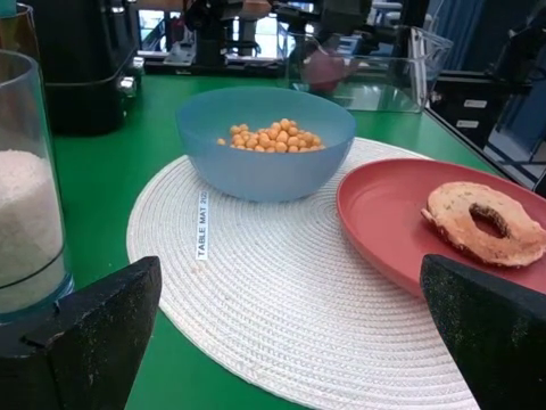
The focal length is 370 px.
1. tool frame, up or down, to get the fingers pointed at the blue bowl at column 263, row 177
down
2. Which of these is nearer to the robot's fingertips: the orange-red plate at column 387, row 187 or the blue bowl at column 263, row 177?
blue bowl
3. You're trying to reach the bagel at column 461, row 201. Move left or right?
right
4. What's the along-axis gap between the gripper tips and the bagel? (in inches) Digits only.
8.3
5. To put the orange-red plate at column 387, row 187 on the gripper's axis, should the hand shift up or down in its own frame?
down
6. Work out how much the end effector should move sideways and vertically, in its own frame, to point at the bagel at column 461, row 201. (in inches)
right by 6.6, down by 1.9
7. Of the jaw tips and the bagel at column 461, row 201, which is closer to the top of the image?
the bagel at column 461, row 201
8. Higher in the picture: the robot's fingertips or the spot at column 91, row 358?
the robot's fingertips
